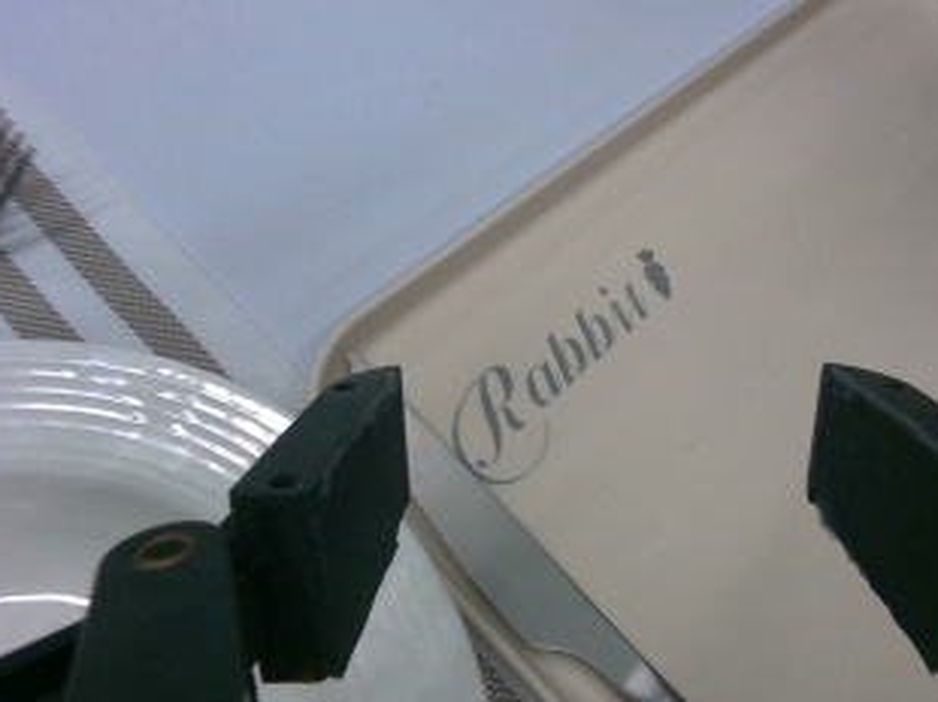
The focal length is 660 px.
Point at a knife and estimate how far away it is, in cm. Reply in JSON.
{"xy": [546, 609], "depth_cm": 17.9}
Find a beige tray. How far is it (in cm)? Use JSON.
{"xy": [903, 201], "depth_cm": 27.3}
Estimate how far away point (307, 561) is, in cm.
6.9
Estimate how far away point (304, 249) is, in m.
0.215
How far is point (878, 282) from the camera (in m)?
0.253
